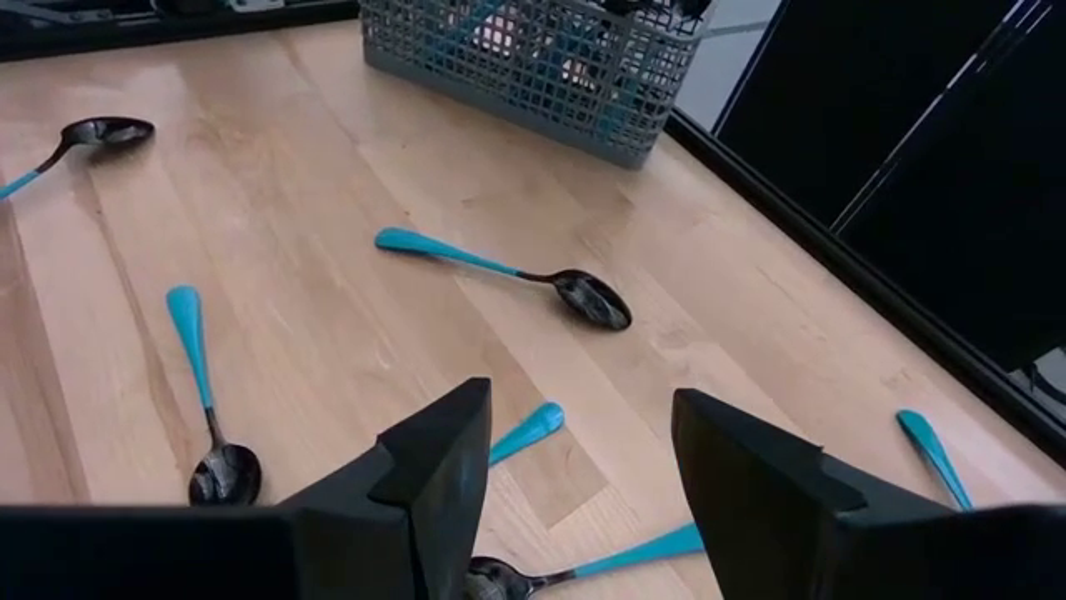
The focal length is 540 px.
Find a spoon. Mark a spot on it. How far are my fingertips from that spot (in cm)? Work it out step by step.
Where the fingertips would meet: pixel (589, 395), depth: about 10.9 cm
Spoon: pixel (590, 297), depth: about 39.3 cm
Forward = object depth - fingertip depth = 39.3 - 10.9 = 28.4 cm
Right of the fingertips: about 2.8 cm
Down from the fingertips: about -2.3 cm
Distance = sqrt(forward^2 + right^2 + down^2) = sqrt(28.4^2 + 2.8^2 + (-2.3)^2) = 28.6 cm
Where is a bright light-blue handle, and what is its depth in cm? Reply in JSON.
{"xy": [184, 297], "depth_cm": 34.4}
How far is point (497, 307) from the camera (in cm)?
38.7
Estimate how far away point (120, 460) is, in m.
0.280
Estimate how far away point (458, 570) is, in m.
0.081
